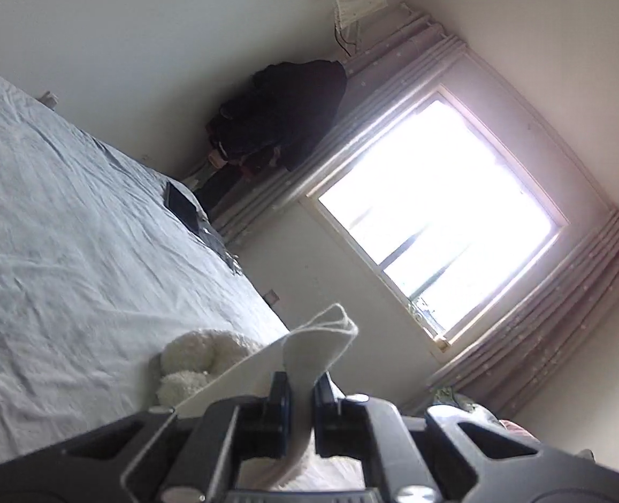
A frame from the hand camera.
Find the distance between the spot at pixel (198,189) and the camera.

Its depth is about 246.2 cm.

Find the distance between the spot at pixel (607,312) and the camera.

Its depth is about 218.2 cm.

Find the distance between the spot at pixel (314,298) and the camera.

Its depth is about 246.7 cm.

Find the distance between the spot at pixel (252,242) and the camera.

Its depth is about 254.1 cm.

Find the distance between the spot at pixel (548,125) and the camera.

Its depth is about 238.6 cm.

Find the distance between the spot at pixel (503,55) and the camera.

Its depth is about 223.8 cm.

